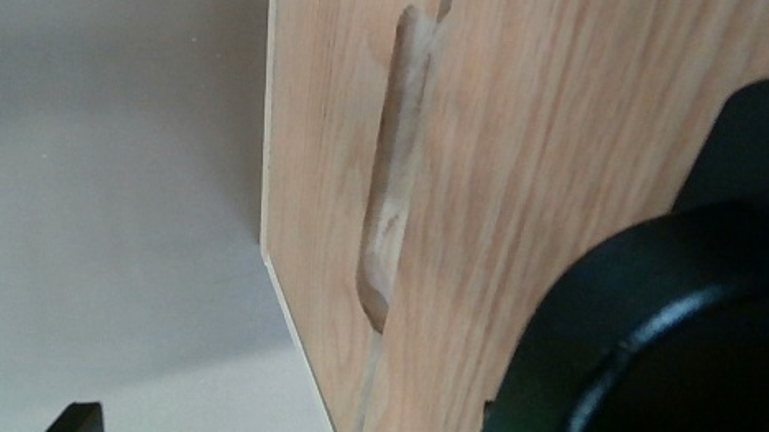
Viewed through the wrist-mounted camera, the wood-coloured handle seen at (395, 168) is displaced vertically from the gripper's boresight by 4.5 cm up.
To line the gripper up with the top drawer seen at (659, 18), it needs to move 6.7 cm to the right.
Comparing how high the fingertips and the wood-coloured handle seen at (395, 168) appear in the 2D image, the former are lower.
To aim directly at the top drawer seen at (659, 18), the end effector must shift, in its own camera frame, up.
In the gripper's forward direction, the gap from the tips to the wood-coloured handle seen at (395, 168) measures 6.0 cm.
